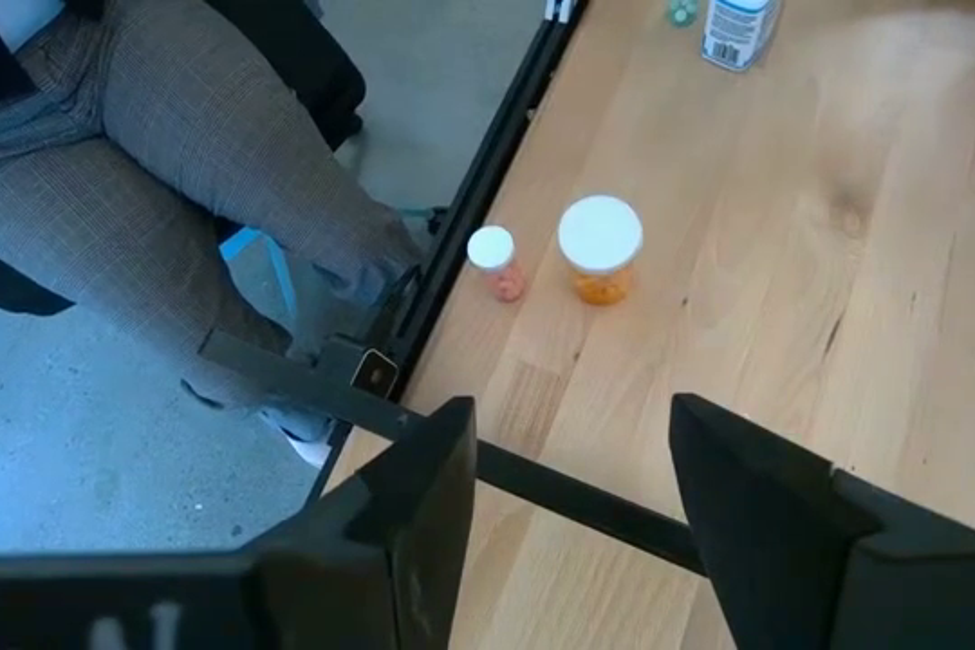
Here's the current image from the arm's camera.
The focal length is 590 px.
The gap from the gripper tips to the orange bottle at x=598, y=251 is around 21.4 centimetres.
